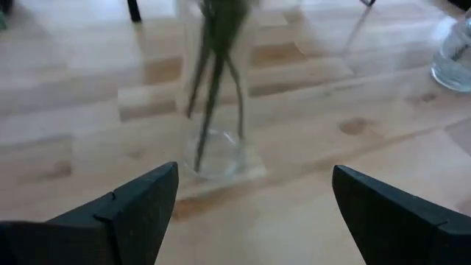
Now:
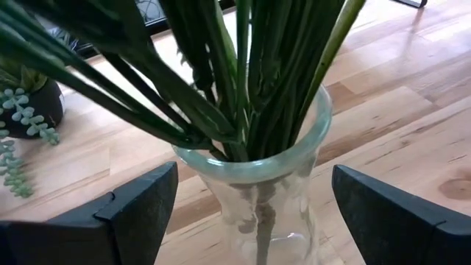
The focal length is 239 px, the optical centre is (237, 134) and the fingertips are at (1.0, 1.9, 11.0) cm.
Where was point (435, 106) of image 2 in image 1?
[355, 75]
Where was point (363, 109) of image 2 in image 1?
[305, 66]
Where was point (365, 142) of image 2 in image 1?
[300, 88]
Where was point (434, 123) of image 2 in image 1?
[350, 86]
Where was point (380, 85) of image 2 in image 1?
[323, 53]
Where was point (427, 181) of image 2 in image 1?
[332, 121]
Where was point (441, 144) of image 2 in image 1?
[351, 100]
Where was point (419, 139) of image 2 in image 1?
[337, 94]
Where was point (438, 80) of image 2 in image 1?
[364, 59]
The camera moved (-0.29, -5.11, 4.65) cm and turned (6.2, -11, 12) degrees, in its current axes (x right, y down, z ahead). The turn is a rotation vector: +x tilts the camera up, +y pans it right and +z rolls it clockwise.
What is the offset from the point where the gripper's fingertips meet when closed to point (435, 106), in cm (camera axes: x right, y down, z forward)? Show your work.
Same point in image 1: (355, 75)
Lens distortion: small
Corrected for the turn = (355, 75) rotated by (-6.2, 11, -12) degrees = (400, 66)
Disparity in y = 66 - 106 = -40 px
Pixels from centre = 66 - 134 = -68 px
Depth = (focal length × move down - pixels from centre × move ahead) / disparity = (239 × (-5.11) - (-68) × 4.65) / (-40) = (-1221.29 - (-316.2)) / (-40) = -905.09 / (-40) = 22.6 cm
Right of the camera ≈ 19.0 cm
Down from the camera ≈ -2.7 cm
From the fingertips = (right, down, depth) - fingertips = (19.0, -2.7, 22.6) - (1.0, 1.9, 11.0) = (18.0, -4.6, 11.6) cm
Between the fingers? no
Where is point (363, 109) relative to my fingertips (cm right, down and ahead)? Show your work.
Same point in image 1: (305, 66)
Lens distortion: small
Corrected for the turn = (305, 66) rotated by (-6.2, 11, -12) degrees = (341, 71)
Disparity in y = 71 - 109 = -38 px
Pixels from centre = 71 - 134 = -63 px
Depth = (focal length × move down - pixels from centre × move ahead) / disparity = (239 × (-5.11) - (-63) × 4.65) / (-38) = (-1221.29 - (-292.95)) / (-38) = -928.34 / (-38) = 24.4 cm
Right of the camera ≈ 13.1 cm
Down from the camera ≈ -2.6 cm
From the fingertips = (right, down, depth) - fingertips = (13.1, -2.6, 24.4) - (1.0, 1.9, 11.0) = (12.1, -4.5, 13.4) cm
Between the fingers? no
